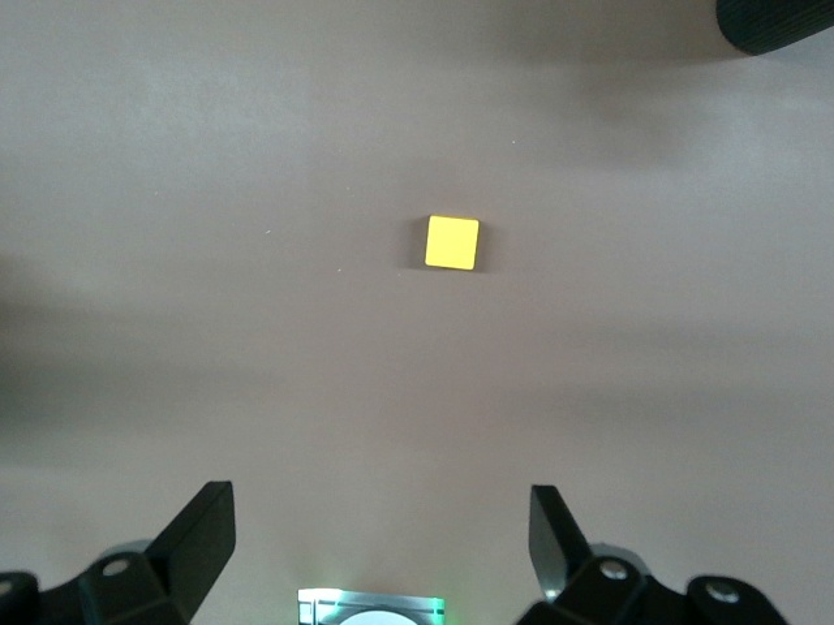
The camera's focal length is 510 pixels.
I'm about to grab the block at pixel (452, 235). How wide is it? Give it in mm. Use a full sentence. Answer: A gripper closing on the block at pixel (452, 235) needs an opening of about 49 mm.
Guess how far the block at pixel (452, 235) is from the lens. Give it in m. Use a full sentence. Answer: In camera coordinates, the block at pixel (452, 235) has a depth of 0.514 m.
